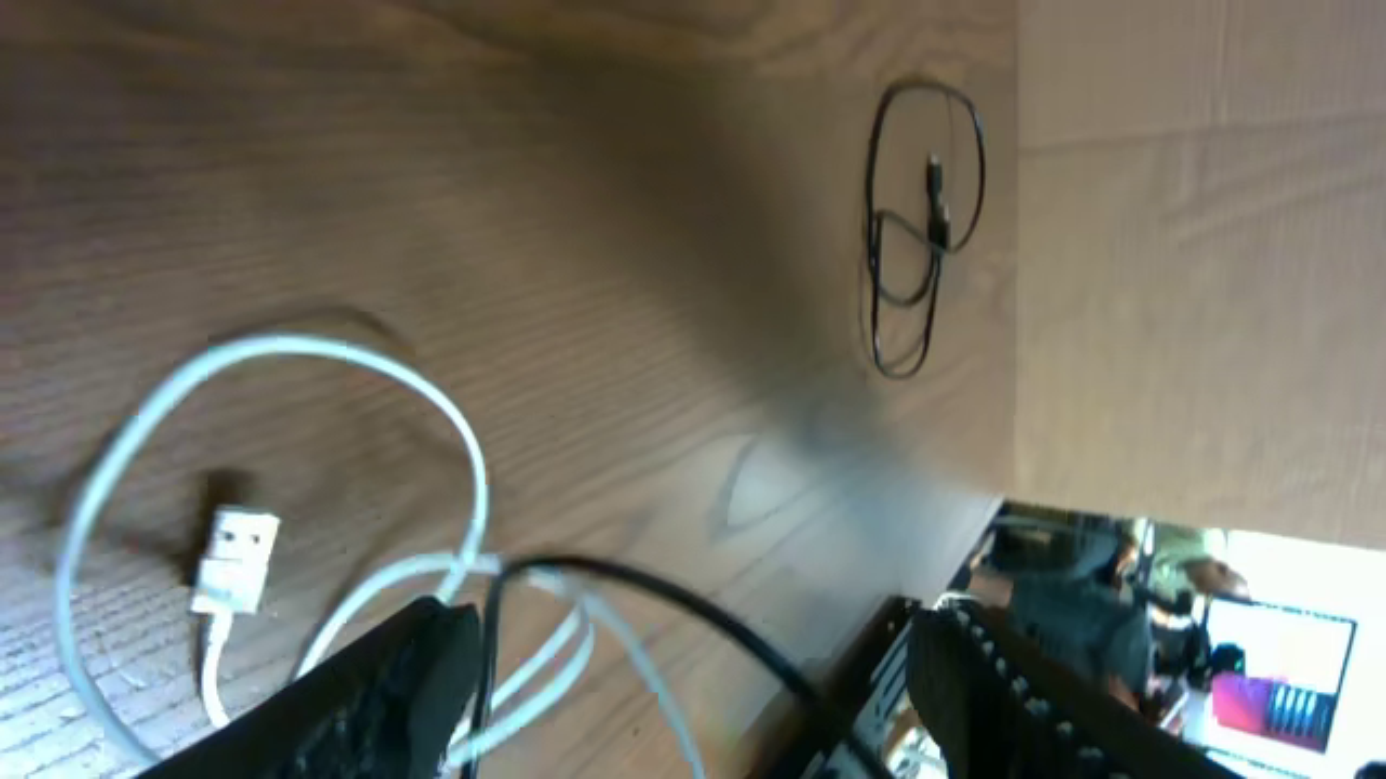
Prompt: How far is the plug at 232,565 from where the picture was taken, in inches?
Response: 7.0 in

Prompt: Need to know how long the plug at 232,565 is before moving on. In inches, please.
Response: 1.1 in

